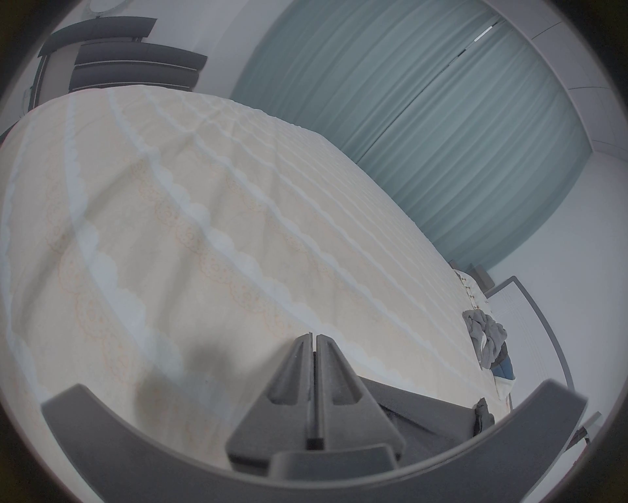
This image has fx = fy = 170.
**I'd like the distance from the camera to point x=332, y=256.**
It's 193 millimeters away.

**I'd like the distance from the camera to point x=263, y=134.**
It's 326 millimeters away.

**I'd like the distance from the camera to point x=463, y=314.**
It's 487 millimeters away.

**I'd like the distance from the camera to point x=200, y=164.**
It's 146 millimeters away.

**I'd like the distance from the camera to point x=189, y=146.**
It's 150 millimeters away.

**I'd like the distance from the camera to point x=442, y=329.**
It's 278 millimeters away.

